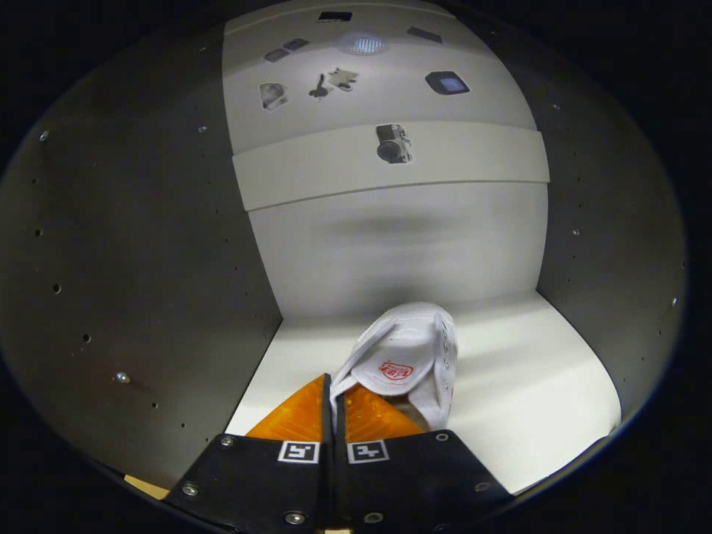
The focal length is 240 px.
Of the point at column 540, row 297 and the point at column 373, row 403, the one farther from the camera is the point at column 540, row 297.
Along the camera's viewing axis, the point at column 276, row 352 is 0.225 metres out.
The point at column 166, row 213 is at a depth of 0.121 metres.
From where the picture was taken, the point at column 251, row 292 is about 0.223 metres away.
